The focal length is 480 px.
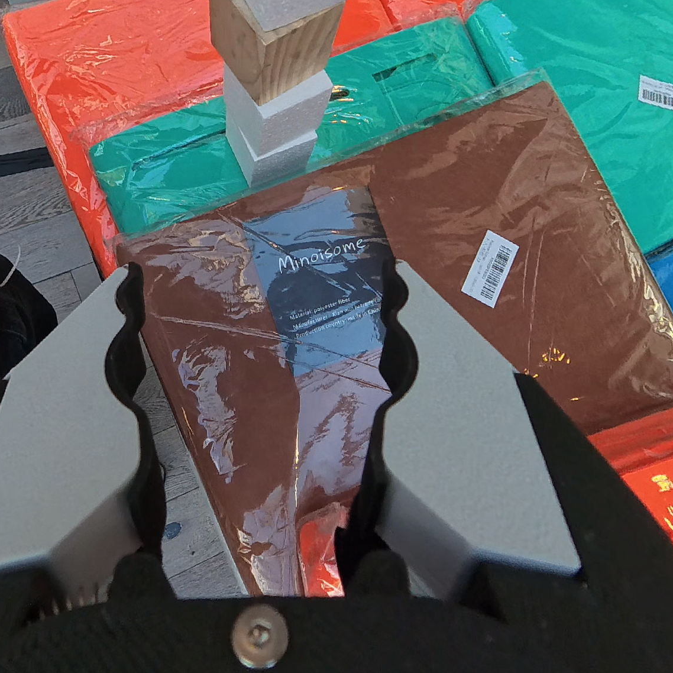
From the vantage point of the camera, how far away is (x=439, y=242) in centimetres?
33.4

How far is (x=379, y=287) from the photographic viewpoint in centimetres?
32.0

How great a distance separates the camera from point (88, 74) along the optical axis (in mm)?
379

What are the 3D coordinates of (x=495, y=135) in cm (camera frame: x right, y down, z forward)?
(11.0, -14.7, 35.3)

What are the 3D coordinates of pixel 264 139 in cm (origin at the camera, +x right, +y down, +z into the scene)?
(-4.9, -13.0, 29.7)

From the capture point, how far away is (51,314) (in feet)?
2.119

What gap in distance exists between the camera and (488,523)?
71 millimetres

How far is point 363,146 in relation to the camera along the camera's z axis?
1.089 feet

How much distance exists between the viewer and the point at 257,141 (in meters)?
0.300

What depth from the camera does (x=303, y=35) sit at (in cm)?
23.9

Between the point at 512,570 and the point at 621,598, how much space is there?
12mm

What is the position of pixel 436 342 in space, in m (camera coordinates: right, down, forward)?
(0.019, 0.000, 0.103)

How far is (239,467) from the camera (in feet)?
0.974
